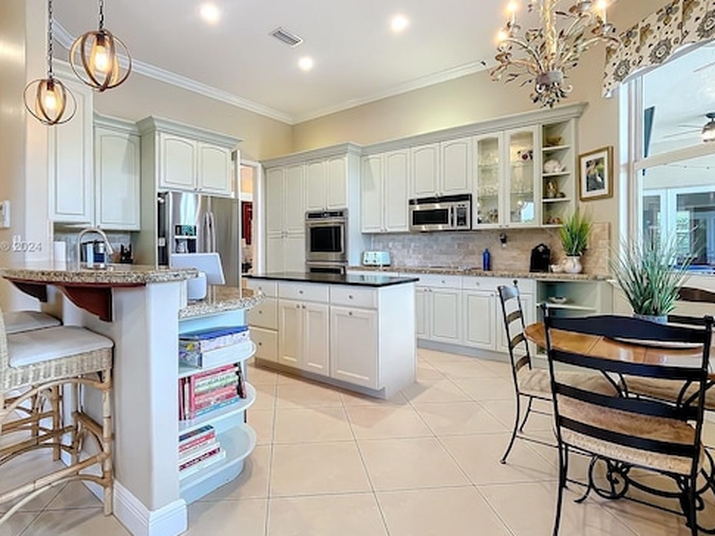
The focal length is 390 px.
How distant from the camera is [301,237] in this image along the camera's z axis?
221 inches

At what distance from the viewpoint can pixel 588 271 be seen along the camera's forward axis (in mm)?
3861

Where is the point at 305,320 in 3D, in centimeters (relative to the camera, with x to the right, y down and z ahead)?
(-45, 43, 329)

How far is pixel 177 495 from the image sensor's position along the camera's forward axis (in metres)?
1.59

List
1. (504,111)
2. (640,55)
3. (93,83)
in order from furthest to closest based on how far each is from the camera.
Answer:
1. (504,111)
2. (640,55)
3. (93,83)

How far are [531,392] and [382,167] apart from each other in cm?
358

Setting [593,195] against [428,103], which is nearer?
[593,195]

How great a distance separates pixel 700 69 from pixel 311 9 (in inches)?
118

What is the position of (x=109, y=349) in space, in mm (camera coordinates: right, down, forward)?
(-1050, 342, 1573)

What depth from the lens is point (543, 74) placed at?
2282 millimetres

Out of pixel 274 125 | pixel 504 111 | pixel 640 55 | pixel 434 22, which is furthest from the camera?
pixel 274 125

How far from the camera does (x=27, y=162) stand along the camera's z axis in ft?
7.65

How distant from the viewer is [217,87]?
498 centimetres

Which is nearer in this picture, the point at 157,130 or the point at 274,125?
the point at 157,130

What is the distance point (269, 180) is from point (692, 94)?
478 centimetres

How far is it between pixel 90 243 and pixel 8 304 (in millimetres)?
1094

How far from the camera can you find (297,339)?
3360 mm

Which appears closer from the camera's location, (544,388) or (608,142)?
(544,388)

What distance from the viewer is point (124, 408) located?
1580 millimetres

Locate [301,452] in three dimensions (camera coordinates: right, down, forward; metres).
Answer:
(-0.33, 1.04, 2.25)

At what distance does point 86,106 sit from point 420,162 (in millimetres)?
3498

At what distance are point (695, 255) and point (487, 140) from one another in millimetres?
2146

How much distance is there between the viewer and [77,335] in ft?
5.14
